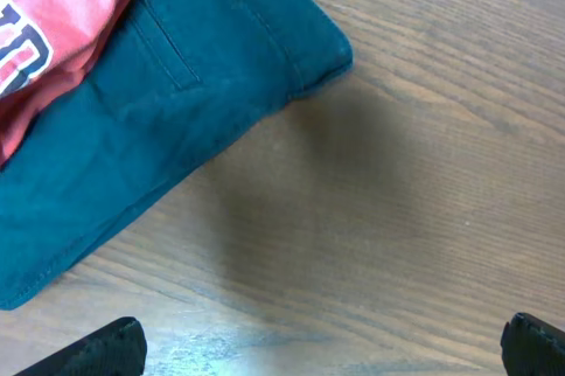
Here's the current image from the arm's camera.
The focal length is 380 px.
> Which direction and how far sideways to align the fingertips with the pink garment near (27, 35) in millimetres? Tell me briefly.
Should be 134 mm left.
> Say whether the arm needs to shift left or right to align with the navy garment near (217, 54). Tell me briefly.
Left!
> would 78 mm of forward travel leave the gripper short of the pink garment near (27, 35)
yes
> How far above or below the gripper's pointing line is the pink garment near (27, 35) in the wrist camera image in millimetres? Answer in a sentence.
Move 65 mm up.
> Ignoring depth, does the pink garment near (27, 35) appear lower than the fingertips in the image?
No.
